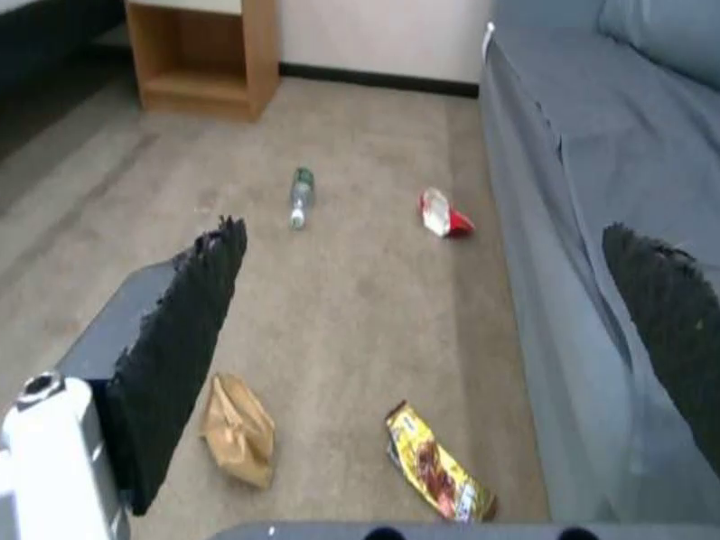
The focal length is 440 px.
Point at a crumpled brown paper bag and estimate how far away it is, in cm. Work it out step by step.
Position in the image: (239, 429)
Opposite edges: (234, 477), (244, 384)
Size in the image = √((244 - 234)² + (477 - 384)²) = 94 px
True size ≈ 14.3 cm
Distance = focal length × true size / size in the image = 440 × 14.3 / 94 = 66.9 cm
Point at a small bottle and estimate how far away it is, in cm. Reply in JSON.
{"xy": [300, 193], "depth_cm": 118.7}
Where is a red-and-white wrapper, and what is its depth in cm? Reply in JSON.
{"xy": [444, 214], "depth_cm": 117.7}
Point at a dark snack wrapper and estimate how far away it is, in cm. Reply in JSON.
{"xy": [440, 463], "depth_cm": 72.4}
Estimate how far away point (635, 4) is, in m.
1.33
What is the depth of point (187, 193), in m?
1.22
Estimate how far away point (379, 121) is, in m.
1.66
